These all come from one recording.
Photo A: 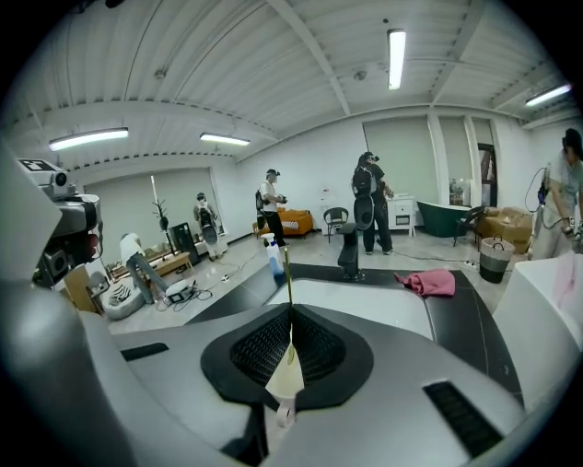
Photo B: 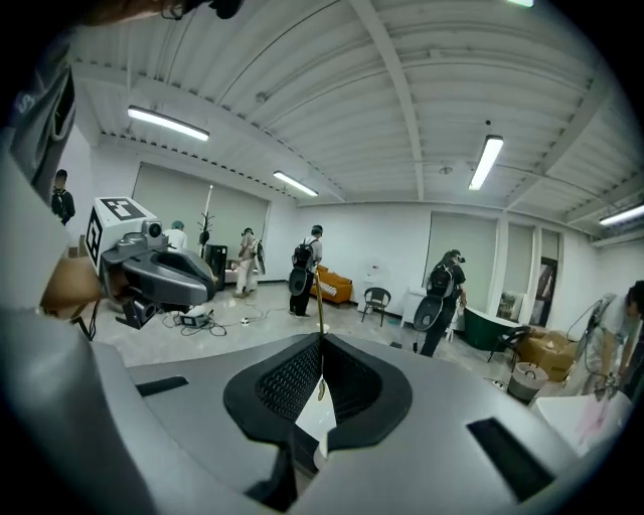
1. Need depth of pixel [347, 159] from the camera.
about 2.24 m
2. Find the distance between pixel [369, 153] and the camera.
about 1.96 m
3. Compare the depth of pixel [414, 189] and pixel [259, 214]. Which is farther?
pixel [259, 214]
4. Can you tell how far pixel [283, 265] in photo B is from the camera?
about 4.69 m
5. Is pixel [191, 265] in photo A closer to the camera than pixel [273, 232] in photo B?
yes
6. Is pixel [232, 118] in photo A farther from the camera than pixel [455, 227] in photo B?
no
